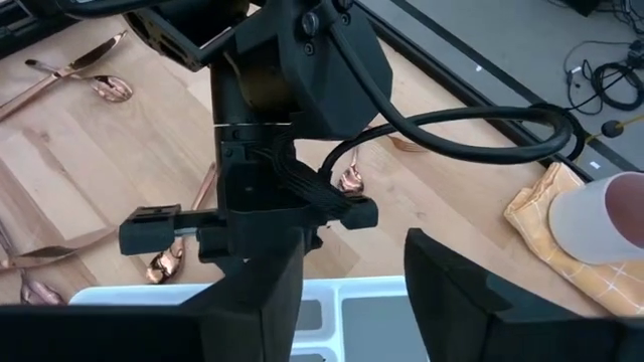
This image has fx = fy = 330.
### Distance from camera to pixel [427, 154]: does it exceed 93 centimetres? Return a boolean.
False

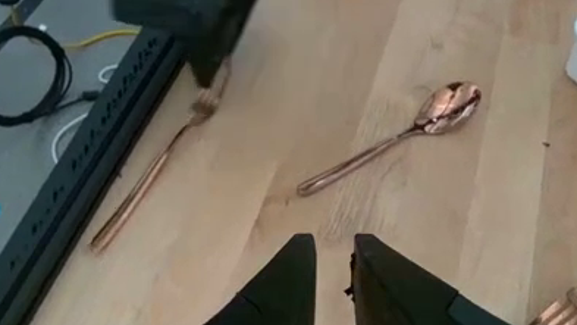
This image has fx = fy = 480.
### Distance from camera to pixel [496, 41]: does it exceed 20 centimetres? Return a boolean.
True

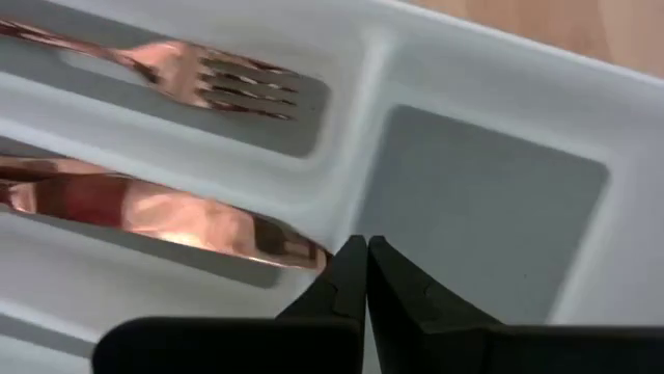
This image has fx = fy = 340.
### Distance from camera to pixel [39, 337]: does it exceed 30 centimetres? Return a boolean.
False

